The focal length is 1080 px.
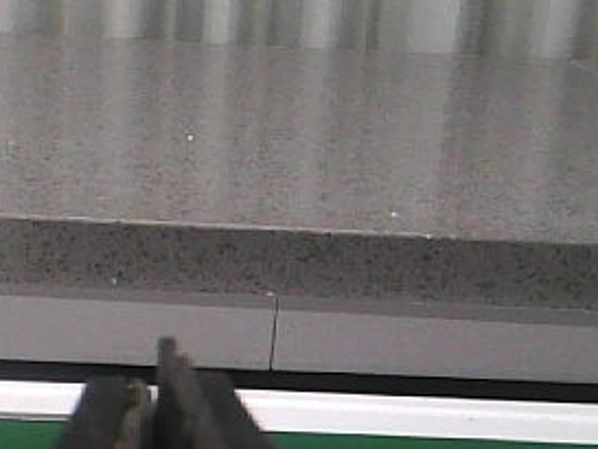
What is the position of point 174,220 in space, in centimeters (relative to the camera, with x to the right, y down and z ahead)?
(-6.6, -0.2, 57.4)

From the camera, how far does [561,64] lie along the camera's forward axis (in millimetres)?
1135

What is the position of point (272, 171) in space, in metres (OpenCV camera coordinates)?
(-0.016, -0.033, 0.677)

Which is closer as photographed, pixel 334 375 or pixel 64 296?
pixel 64 296

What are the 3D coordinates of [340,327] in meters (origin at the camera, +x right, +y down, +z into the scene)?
(0.022, 0.057, 0.607)

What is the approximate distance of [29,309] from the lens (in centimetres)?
57.6

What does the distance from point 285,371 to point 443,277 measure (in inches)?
4.00

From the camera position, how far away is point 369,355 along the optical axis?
24.30 inches

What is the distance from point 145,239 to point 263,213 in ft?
0.23

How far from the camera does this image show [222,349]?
60.3cm

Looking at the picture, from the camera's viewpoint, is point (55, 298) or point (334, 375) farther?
point (334, 375)

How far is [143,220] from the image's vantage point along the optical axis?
56.9cm

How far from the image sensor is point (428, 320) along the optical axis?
612 millimetres

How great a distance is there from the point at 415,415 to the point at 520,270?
0.10 meters

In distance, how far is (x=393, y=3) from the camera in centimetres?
114.2

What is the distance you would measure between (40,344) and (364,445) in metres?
0.23

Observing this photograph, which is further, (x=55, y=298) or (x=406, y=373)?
(x=406, y=373)

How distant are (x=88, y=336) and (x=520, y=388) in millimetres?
245

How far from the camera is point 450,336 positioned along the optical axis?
61.7cm

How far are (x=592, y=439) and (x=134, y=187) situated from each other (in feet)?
0.93

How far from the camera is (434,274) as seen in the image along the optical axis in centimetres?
60.0
